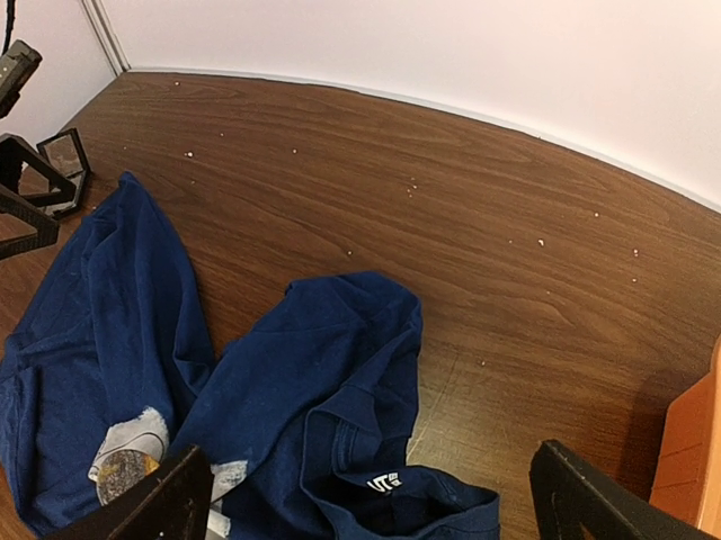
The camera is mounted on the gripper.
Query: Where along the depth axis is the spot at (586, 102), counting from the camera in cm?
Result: 38.0 cm.
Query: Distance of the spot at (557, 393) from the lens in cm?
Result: 26.5 cm.
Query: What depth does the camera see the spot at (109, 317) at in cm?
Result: 28.2 cm.
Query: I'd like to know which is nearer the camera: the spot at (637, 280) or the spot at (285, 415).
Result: The spot at (285, 415).
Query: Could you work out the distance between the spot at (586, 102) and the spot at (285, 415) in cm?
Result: 45.8 cm.
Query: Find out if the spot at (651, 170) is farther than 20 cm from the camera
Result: Yes.
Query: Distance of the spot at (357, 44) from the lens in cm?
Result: 44.4 cm.
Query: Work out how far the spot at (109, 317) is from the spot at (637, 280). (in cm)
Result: 49.4 cm.
